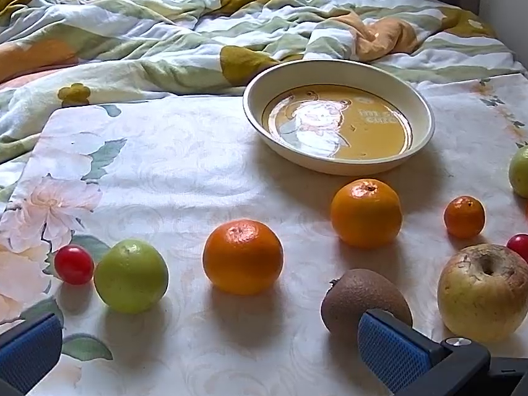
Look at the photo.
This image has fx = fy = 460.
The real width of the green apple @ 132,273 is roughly 5.1 cm.
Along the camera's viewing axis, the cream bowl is 51.2 cm out.
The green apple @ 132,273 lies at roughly 30.5 cm from the camera.
